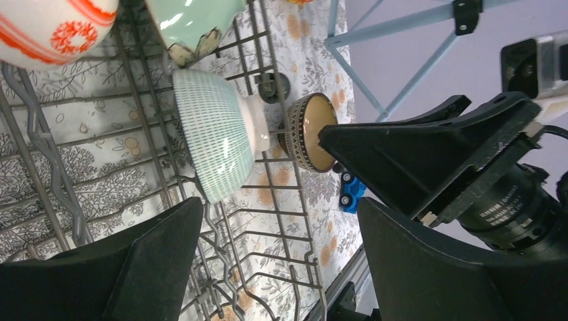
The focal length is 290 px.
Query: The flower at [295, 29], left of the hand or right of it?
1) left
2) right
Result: 2
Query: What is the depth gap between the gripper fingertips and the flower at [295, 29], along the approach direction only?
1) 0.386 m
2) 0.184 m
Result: 1
